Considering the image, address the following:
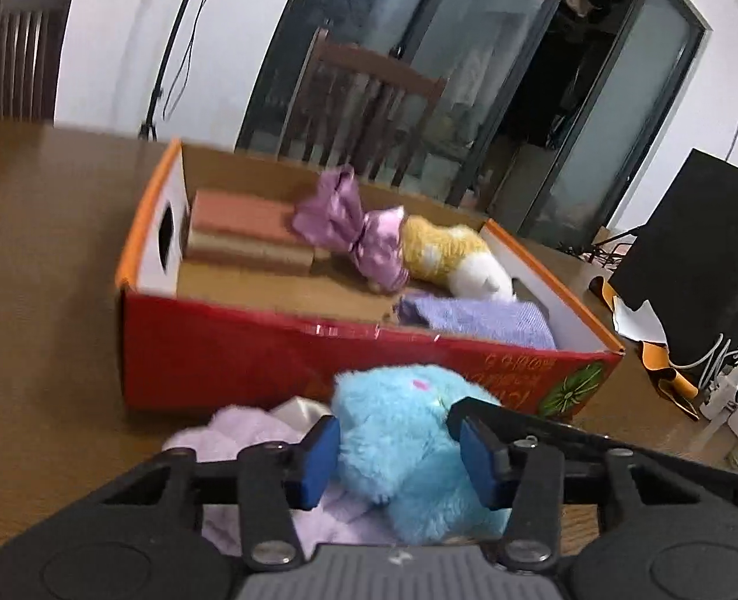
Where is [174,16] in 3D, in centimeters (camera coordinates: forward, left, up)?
(132.3, 78.7, 111.9)

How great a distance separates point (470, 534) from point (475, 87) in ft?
7.317

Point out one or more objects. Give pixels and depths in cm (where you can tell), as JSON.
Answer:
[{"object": "shiny purple satin bow", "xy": [352, 226], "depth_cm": 33.7}, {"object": "brown wooden table", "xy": [24, 291]}, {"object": "yellow-and-white plush animal", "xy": [451, 254], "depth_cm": 39.2}, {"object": "folded lavender knitted towel", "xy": [480, 317], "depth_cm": 31.1}, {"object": "pale lilac fuzzy cloth", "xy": [224, 439], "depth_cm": 14.8}]

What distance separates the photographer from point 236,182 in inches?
13.80

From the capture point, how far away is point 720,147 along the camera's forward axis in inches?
81.68

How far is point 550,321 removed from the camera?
351 mm

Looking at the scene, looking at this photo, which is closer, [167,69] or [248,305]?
[248,305]

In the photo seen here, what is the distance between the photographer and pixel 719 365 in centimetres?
44.4

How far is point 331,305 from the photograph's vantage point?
32.3 cm

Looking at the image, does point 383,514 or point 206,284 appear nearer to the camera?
point 383,514

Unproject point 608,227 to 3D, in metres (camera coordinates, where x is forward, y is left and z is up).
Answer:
(2.539, -1.567, 0.498)

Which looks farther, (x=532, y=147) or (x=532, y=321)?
(x=532, y=147)

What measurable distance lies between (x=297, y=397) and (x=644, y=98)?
9.528 feet

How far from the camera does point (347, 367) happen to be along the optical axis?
19.7cm

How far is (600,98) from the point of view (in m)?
2.065

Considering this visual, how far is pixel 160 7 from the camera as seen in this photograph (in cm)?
128.0

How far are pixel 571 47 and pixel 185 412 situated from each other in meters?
3.290

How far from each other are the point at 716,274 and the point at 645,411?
304 millimetres
